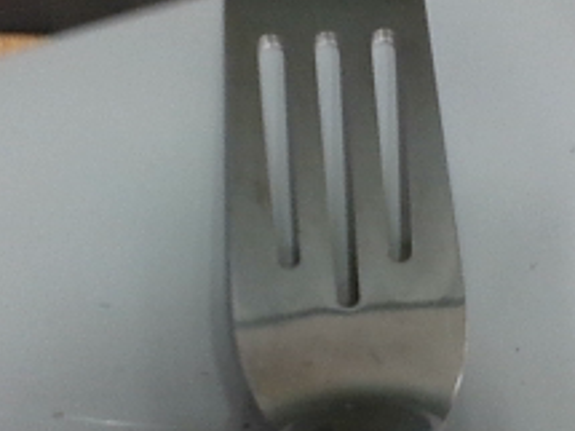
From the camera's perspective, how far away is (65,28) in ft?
1.496

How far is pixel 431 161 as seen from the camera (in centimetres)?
15.8

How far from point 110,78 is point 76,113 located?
0.033 feet

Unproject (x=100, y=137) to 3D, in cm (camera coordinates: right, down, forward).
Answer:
(-3.7, -1.5, 16.5)

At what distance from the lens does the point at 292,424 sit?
0.138 meters

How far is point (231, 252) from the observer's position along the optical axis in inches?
6.03

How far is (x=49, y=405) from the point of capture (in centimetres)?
14.8

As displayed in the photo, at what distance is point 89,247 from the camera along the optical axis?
15.8 centimetres

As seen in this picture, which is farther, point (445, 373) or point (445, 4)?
point (445, 4)

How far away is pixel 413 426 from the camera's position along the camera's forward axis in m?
0.138

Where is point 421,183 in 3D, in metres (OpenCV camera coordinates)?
(0.026, -0.006, 0.156)

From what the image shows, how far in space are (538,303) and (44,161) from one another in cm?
9.9

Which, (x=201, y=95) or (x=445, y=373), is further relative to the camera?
(x=201, y=95)

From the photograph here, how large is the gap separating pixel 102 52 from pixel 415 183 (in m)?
0.070

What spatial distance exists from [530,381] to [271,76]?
78mm

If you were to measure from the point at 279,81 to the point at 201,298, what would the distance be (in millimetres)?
47

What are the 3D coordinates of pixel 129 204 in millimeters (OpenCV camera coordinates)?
(-30, -2, 160)

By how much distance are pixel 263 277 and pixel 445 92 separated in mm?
54

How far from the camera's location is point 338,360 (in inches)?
5.65

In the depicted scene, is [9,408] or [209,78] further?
[209,78]

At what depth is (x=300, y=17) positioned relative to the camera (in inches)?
6.73
